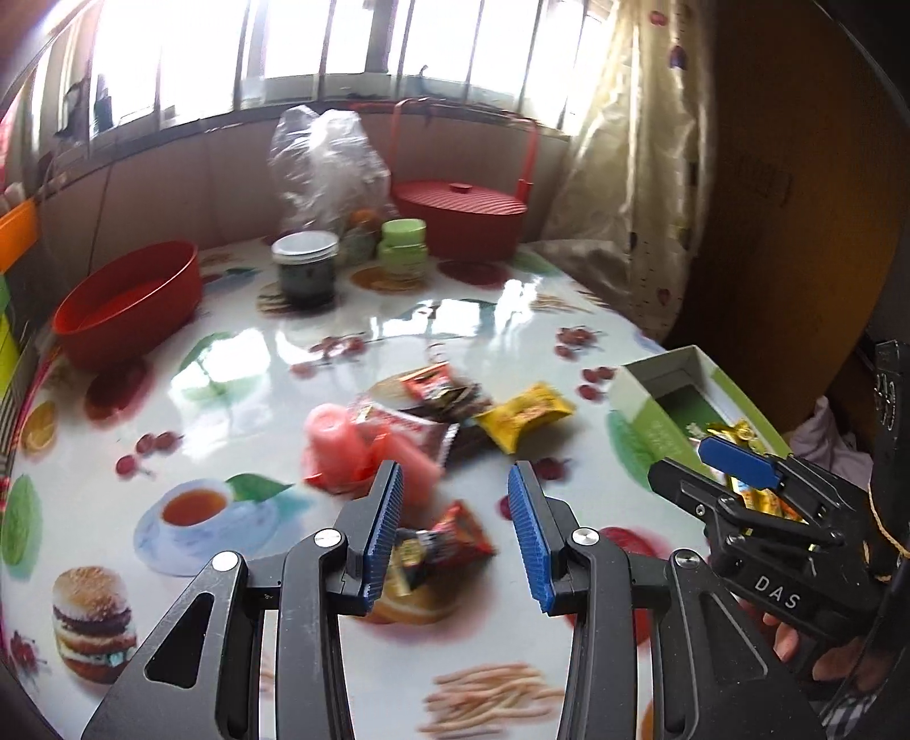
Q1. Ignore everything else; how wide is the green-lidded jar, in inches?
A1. About 2.3in.

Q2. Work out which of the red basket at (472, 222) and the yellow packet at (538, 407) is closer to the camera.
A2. The yellow packet.

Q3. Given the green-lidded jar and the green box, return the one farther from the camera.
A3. The green-lidded jar.

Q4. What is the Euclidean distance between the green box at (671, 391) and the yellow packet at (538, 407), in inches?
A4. About 7.0in.

